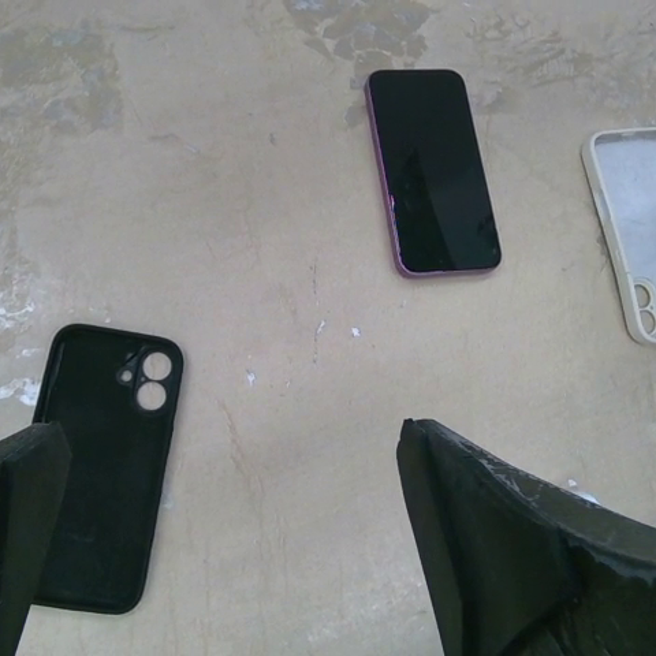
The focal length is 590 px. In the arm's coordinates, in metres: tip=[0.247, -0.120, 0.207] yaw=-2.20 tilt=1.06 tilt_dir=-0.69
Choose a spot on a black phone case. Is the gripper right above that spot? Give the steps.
Black phone case: pixel (118, 433)
Where the gripper would land: (213, 454)
Offset right in the picture ≈ -0.055 m
Offset up in the picture ≈ 0.011 m
Picture right, in the arm's axes = (cos(yaw), sin(yaw)) = (cos(-2.20), sin(-2.20)) = (-0.589, -0.808)
Picture up, in the arm's axes = (-sin(yaw), cos(yaw)) = (0.808, -0.589)
Move = offset right · picture right + offset up · picture up = -0.055 · (-0.589, -0.808) + 0.011 · (0.808, -0.589) = (0.041, 0.038) m
Goal = tip + move = (0.247, -0.120) + (0.041, 0.038) = (0.288, -0.082) m
Length of the move = √(0.041² + 0.038²) = 0.056 m
Lined up (within 0.02 m)? 0.056 ≥ 0.02, so no
